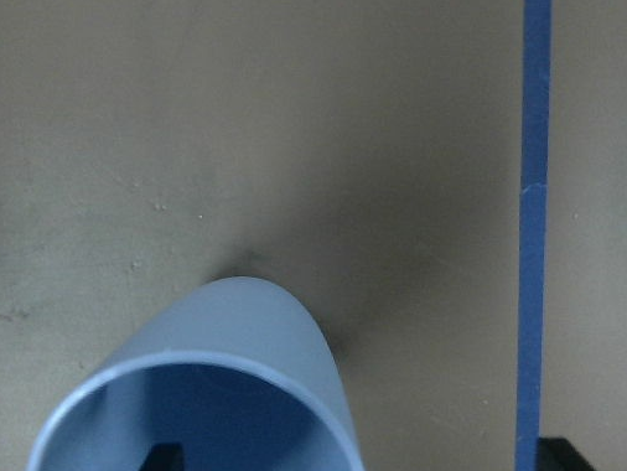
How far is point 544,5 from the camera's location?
0.203 m

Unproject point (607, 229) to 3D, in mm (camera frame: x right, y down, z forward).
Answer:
(114, -2, 221)

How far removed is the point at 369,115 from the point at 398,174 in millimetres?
24

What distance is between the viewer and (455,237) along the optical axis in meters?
0.221

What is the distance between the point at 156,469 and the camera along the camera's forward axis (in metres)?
0.130

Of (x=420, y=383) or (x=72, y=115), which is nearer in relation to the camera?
(x=72, y=115)

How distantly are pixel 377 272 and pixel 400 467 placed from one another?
0.288 feet

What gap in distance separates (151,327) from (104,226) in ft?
0.250

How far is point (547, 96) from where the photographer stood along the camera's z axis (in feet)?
0.689

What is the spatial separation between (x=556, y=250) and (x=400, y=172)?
0.069m

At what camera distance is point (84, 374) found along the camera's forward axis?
0.769ft

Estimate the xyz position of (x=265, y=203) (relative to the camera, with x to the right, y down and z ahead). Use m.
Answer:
(-0.018, -0.012, 0.219)

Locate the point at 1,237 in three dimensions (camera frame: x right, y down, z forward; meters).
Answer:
(-0.121, 0.001, 0.222)

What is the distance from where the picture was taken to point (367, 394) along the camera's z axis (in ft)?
0.773

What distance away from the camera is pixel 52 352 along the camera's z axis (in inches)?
9.15

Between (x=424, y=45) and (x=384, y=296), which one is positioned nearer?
(x=424, y=45)

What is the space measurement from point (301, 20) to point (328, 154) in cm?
4.8

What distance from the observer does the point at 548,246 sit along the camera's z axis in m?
0.222

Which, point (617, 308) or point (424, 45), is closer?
point (424, 45)

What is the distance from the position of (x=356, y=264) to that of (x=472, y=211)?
0.049 m

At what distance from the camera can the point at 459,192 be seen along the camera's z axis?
0.714ft
